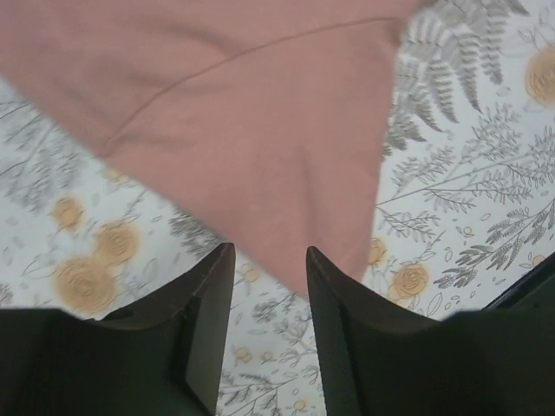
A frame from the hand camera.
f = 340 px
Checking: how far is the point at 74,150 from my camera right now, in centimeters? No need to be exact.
23 centimeters or so.
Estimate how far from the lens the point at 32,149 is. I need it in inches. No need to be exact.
About 9 inches from the camera.
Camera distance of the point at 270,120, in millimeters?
Looks like 229 millimeters.
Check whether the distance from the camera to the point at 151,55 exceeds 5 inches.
yes
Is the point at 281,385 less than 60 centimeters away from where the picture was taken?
yes
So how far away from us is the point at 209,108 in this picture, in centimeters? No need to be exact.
About 23 centimeters from the camera.
